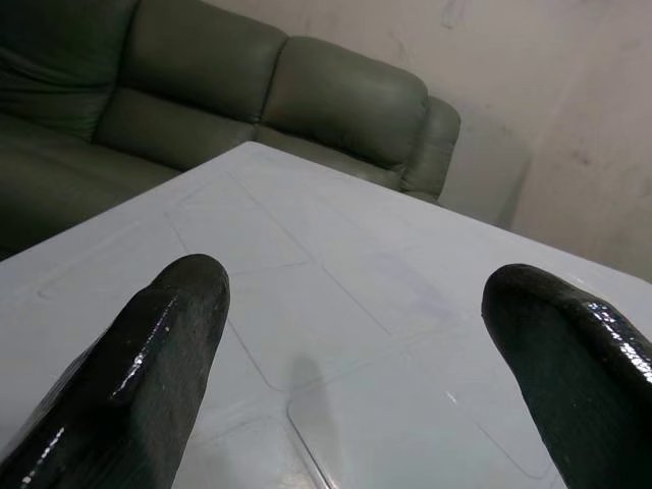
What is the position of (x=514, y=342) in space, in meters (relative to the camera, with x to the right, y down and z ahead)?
(0.039, 0.021, 0.088)

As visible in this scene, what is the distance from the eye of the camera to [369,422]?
0.211 meters

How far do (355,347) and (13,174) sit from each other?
3.297 ft

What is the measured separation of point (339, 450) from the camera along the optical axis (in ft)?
0.616

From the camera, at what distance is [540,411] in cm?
8.0

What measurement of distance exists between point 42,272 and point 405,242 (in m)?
0.367

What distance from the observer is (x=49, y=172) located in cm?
96.2

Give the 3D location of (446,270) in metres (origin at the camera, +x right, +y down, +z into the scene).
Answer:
(0.125, 0.028, 0.458)

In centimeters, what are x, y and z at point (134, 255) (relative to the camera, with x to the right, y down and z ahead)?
(-13.2, 0.7, 27.4)

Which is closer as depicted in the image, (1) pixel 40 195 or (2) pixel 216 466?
(2) pixel 216 466

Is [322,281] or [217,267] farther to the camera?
[322,281]

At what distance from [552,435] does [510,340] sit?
2.0 centimetres

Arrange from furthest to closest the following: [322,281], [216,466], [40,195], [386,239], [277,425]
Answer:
[40,195], [386,239], [322,281], [277,425], [216,466]

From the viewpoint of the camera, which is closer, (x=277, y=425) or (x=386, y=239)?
(x=277, y=425)

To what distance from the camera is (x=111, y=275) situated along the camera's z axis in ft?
0.804

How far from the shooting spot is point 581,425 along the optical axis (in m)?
0.069

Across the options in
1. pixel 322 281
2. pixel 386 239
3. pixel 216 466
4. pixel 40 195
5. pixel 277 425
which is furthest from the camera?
pixel 40 195

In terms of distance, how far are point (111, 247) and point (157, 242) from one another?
0.033 metres

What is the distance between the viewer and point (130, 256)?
271mm

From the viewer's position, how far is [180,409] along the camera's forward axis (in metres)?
0.074

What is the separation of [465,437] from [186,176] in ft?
1.201

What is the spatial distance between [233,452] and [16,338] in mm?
109

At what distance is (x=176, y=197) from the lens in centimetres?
38.6
